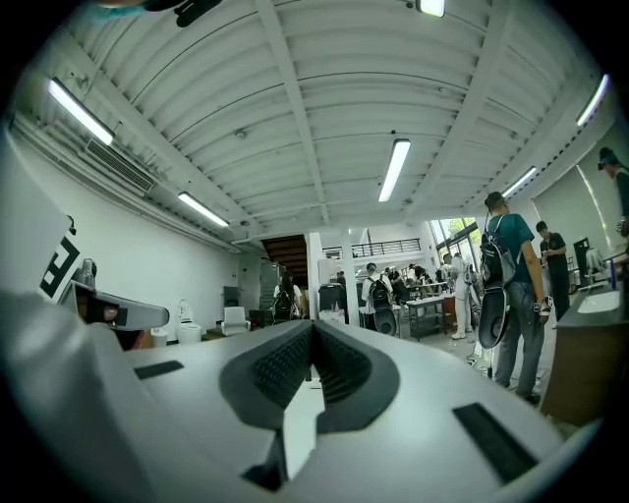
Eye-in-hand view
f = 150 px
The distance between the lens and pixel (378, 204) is 285cm.
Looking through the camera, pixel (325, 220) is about 308cm away.
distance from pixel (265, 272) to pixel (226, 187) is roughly 216cm
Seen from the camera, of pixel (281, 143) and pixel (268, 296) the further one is pixel (268, 296).
